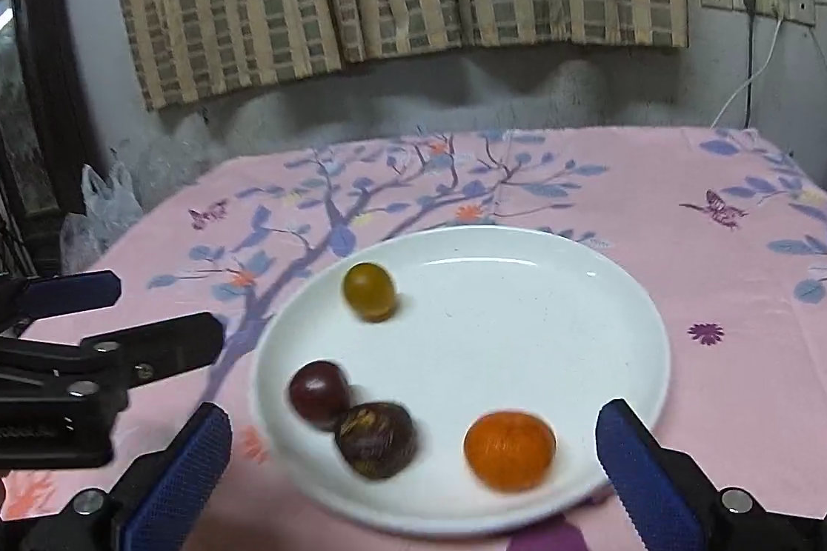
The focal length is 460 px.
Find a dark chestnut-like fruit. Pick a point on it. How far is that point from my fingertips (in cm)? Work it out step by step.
Where the fingertips would meet: at (418, 403), depth ≈ 12.9 cm
Dark chestnut-like fruit: at (319, 389), depth ≈ 24.1 cm
Ahead = object depth - fingertip depth = 24.1 - 12.9 = 11.2 cm
Right of the fingertips ≈ -5.3 cm
Down from the fingertips ≈ 2.5 cm
Total distance = √(ahead² + right² + down²) = √(11.2² + (-5.3)² + 2.5²) = 12.6 cm
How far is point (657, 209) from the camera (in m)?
0.405
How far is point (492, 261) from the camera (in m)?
0.358
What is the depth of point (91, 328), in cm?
38.9
